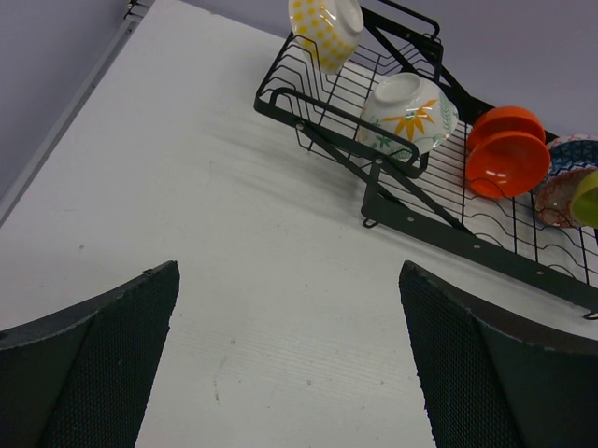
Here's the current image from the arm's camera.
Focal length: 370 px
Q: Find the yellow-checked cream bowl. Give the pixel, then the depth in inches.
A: (324, 23), 17 inches
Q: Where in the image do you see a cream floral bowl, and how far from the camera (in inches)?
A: (408, 112), 15 inches
